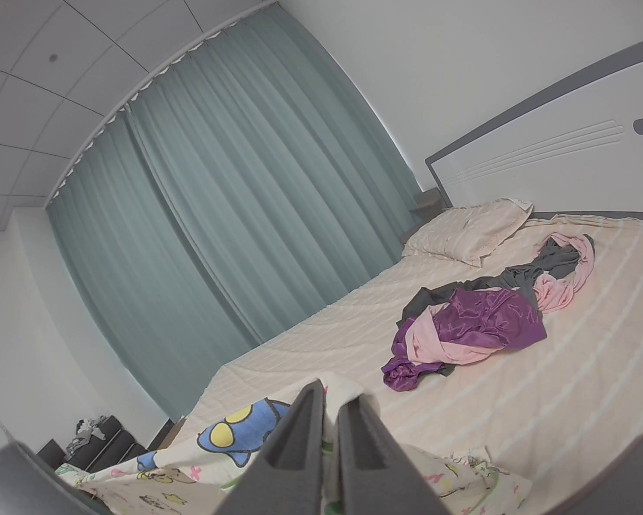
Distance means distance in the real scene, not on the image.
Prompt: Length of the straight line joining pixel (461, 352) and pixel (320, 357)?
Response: ~58.3 cm

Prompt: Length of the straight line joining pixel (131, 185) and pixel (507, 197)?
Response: ~264.5 cm

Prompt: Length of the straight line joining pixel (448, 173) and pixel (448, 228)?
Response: ~37.5 cm

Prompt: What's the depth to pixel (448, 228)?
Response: ~108.4 cm

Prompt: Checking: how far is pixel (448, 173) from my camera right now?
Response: ~119.5 cm

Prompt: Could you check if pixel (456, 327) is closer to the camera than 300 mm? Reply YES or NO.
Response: NO

